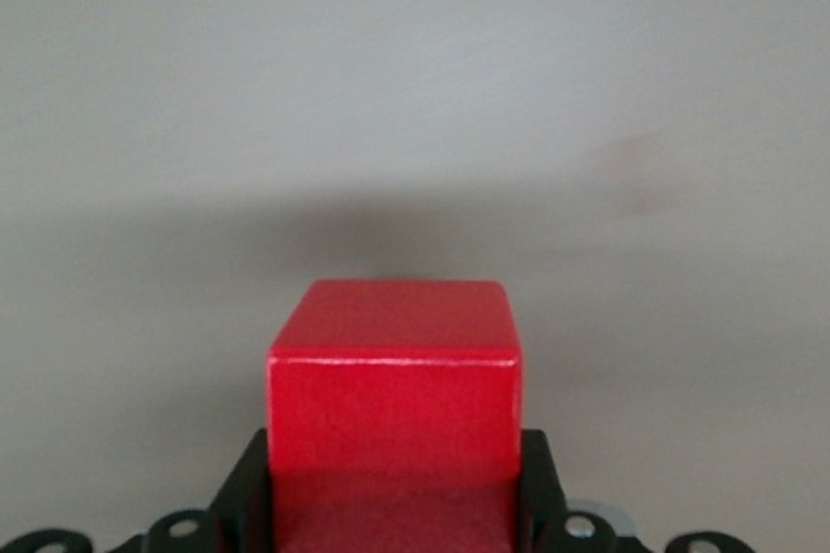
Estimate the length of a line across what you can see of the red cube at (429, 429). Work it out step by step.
True size: about 5.0 cm
Edges: (269, 429), (520, 429)
Size in the image = 520 - 269 = 251 px
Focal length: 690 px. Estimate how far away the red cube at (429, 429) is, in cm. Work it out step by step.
Distance from the camera = focal length * true size / size in the image = 690 * 5.0 / 251 = 13.7 cm
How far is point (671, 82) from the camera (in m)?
0.24
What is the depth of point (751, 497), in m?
0.26
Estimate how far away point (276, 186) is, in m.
0.23
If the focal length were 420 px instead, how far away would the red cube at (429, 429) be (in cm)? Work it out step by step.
Distance from the camera = focal length * true size / size in the image = 420 * 5.0 / 251 = 8.4 cm
